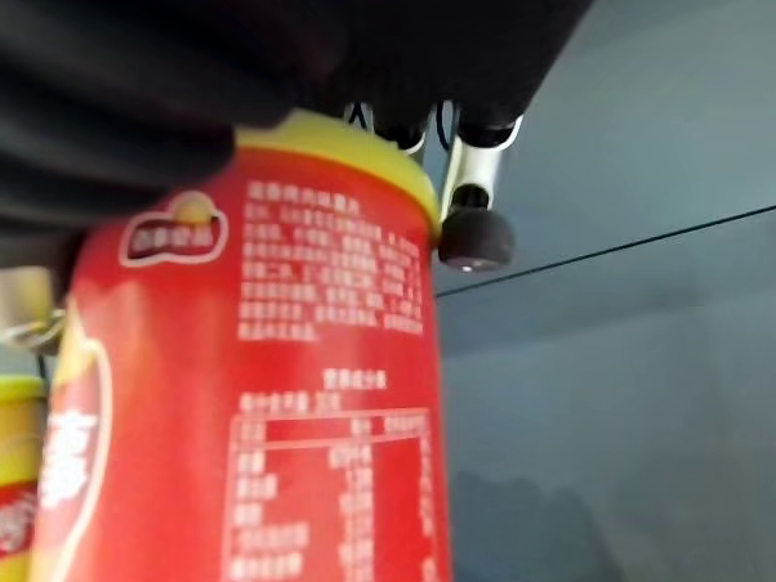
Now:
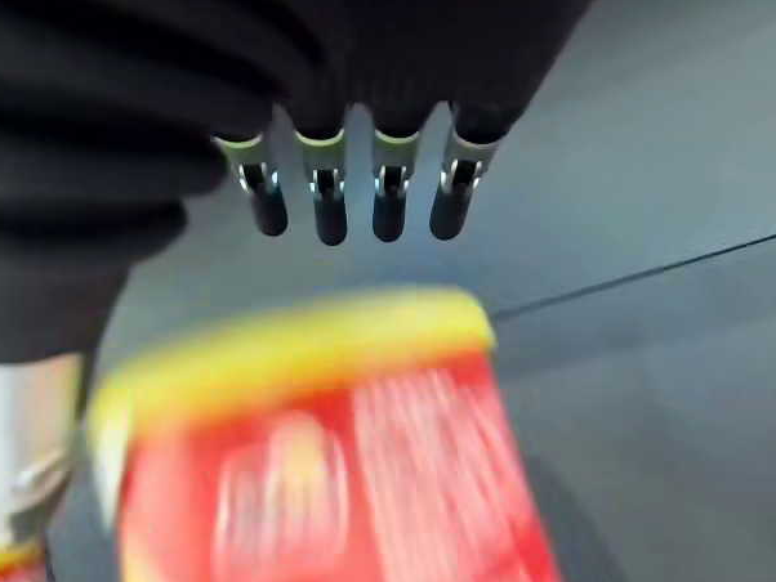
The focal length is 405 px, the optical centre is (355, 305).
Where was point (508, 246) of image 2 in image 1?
[552, 193]
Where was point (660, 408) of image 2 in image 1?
[711, 370]
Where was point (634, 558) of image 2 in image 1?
[670, 524]
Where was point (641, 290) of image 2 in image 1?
[700, 242]
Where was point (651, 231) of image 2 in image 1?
[716, 177]
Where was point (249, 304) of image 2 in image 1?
hidden
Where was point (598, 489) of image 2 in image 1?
[636, 453]
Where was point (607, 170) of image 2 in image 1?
[670, 109]
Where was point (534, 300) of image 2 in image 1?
[578, 252]
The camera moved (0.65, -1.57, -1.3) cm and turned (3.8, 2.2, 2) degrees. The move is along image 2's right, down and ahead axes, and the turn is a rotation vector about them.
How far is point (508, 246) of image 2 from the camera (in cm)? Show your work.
Same point in image 1: (552, 193)
Lens distortion: small
Without the rotation = (552, 193) rotated by (-3.8, -2.2, -2) degrees = (527, 217)
Shift in y = 217 - 246 = -29 px
Pixels from centre = 217 - 305 = -88 px
Depth = (focal length × move down - pixels from centre × move ahead) / shift = (405 × (-1.57) - (-88) × (-1.3)) / (-29) = (-635.85 - 114.4) / (-29) = -750.25 / (-29) = 25.9 cm
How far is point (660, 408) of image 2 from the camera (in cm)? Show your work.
Same point in image 1: (711, 370)
Lens distortion: small
Without the rotation = (711, 370) rotated by (-3.8, -2.2, -2) degrees = (691, 383)
Shift in x = 691 - 660 = 31 px
Pixels from centre = 691 - 355 = 336 px
Depth = (focal length × move right - pixels from centre × move ahead) / shift = (405 × 0.65 - 336 × (-1.3)) / 31 = (263.25 - (-436.8)) / 31 = 700.05 / 31 = 22.6 cm
